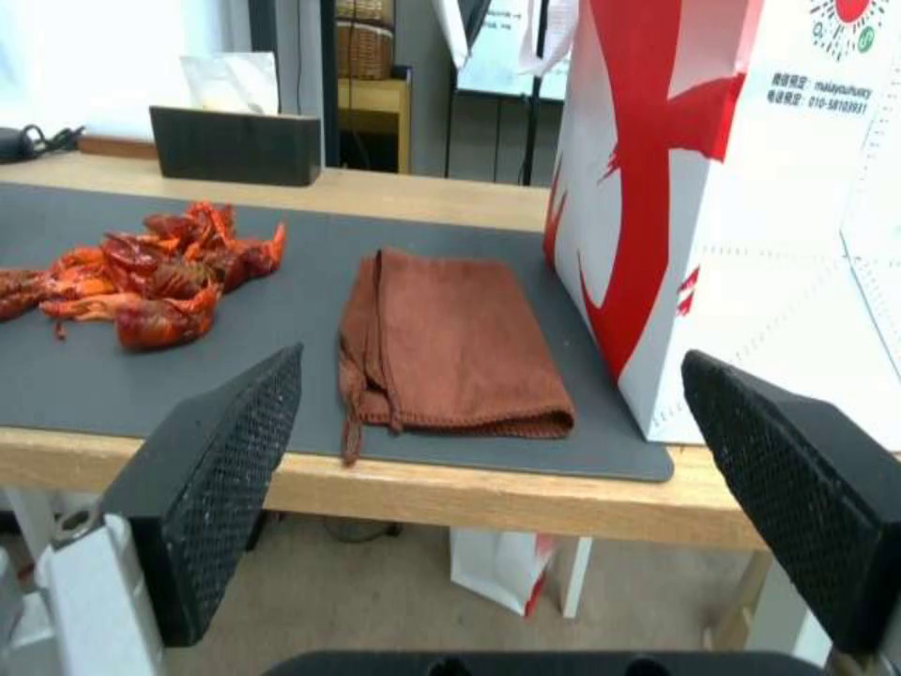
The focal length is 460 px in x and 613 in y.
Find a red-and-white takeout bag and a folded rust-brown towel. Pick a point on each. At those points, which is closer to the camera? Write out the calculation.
Red-and-white takeout bag: at (742, 207), depth ≈ 24.9 cm
Folded rust-brown towel: at (447, 342), depth ≈ 35.9 cm
Depths: 24.9 < 35.9
Closer: red-and-white takeout bag
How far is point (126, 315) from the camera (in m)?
0.324
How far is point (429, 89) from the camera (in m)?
2.564
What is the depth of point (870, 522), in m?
0.069
